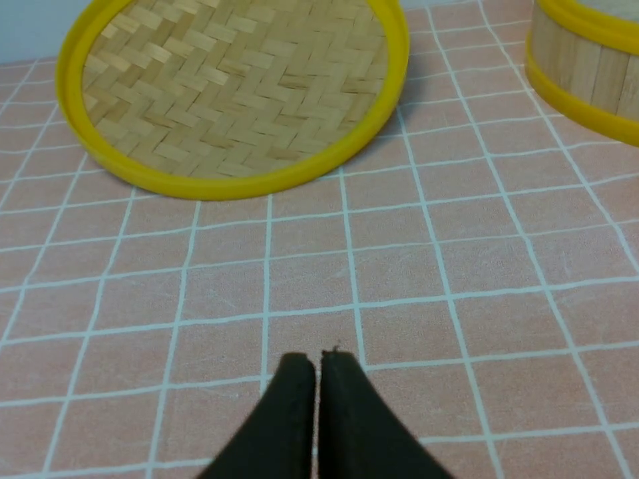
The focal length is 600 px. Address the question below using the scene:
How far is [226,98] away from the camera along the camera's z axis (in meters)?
0.437

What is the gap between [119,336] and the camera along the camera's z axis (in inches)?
11.94

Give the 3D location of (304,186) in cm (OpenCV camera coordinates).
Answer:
(-1.0, -3.4, 38.4)

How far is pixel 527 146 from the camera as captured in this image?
15.46 inches

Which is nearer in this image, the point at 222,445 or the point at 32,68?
the point at 222,445

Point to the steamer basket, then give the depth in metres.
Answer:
[622, 86], 0.370 metres

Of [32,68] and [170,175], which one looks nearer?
[170,175]

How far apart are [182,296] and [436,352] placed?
136 mm

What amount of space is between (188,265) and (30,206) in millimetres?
134

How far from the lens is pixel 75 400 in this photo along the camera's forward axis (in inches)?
10.86

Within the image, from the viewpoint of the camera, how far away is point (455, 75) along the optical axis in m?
0.470

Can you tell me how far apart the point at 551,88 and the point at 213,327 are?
28.4 cm

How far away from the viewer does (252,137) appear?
410mm

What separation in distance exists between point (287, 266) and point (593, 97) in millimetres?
226

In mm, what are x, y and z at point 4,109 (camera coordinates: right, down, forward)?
(-265, -110, 504)

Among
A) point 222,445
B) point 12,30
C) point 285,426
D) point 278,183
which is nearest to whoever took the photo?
point 285,426

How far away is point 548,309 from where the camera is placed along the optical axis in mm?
292

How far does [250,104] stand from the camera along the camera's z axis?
43.1 cm
